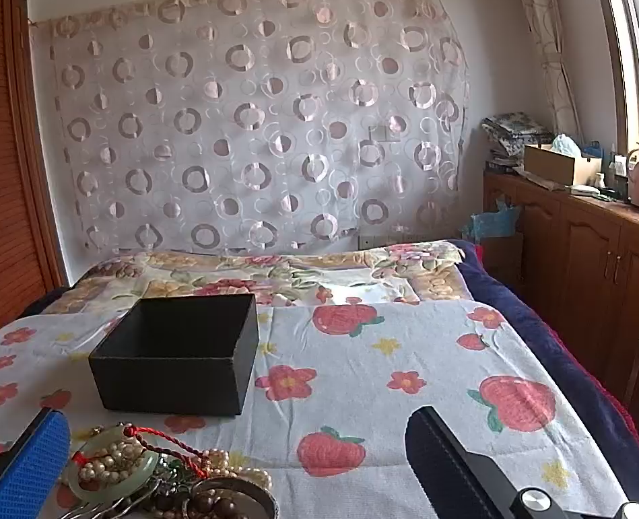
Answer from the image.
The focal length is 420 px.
Which of these is closer to the viewer: pixel <291, 138> or pixel <43, 392>?
Answer:
pixel <43, 392>
Which of these is closer to the viewer: pixel <411, 214> or pixel <310, 273>?
Answer:
pixel <310, 273>
Which of these is closer to the viewer: pixel <277, 192> or pixel <498, 219>?
Answer:
pixel <498, 219>
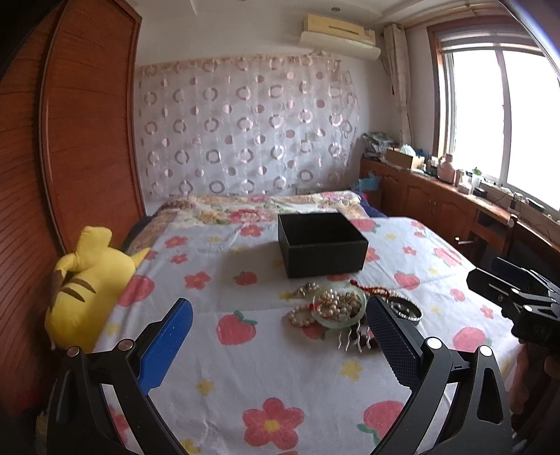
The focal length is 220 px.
Which of these is closer to the viewer: pixel <288, 153> or pixel <106, 189>?
Answer:
pixel <106, 189>
Which of these is closer to the viewer: pixel <225, 65> or pixel <115, 270>?
Answer:
pixel <115, 270>
Which of these is closer to the viewer: pixel <139, 206> or pixel <398, 209>?
Answer:
pixel <139, 206>
